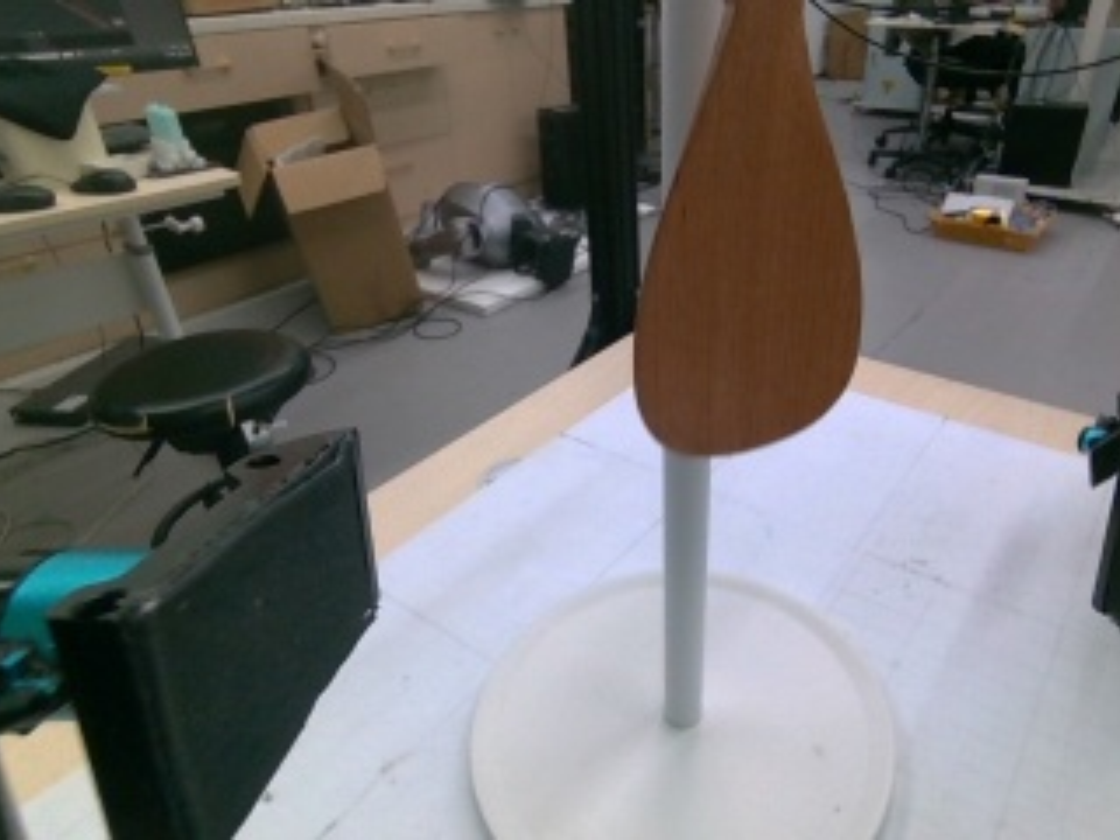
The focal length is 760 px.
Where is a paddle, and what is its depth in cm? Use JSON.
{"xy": [747, 306], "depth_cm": 20.9}
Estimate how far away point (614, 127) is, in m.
1.412
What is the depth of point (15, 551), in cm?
148.0
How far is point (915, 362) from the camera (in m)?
2.103
